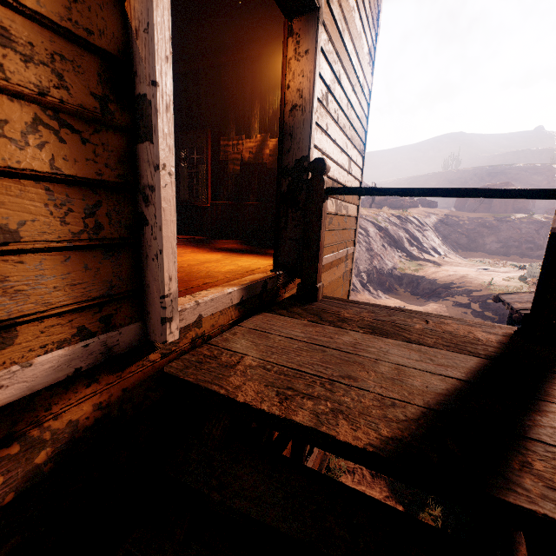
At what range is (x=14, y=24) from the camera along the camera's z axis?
74 centimetres

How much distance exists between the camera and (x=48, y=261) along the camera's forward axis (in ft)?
2.90

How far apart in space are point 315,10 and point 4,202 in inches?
103

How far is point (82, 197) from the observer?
3.12 feet

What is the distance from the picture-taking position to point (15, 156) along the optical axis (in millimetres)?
770

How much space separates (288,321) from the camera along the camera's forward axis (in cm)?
193

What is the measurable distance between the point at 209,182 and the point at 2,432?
646 cm

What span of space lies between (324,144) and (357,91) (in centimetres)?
171

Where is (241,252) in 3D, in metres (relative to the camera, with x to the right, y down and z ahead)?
(-0.57, -0.40, 4.39)

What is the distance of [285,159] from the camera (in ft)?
8.29

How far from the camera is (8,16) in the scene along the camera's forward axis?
2.40 feet

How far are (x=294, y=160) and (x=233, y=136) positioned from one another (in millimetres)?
4413

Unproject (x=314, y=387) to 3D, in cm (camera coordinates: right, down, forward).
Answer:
(15, 46, 118)

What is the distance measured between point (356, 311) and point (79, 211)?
188 centimetres

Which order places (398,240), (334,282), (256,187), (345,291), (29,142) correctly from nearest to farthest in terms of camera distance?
(29,142), (334,282), (345,291), (256,187), (398,240)

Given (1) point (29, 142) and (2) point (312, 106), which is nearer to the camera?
(1) point (29, 142)

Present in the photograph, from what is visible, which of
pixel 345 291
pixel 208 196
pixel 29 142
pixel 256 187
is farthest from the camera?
pixel 208 196

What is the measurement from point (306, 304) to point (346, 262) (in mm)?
2949

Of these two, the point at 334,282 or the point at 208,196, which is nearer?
the point at 334,282

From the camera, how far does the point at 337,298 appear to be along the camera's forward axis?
8.36ft

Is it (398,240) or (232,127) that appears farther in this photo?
(398,240)

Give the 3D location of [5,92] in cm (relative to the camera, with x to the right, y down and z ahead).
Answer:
(-73, -50, 74)

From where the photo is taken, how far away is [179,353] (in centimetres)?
148
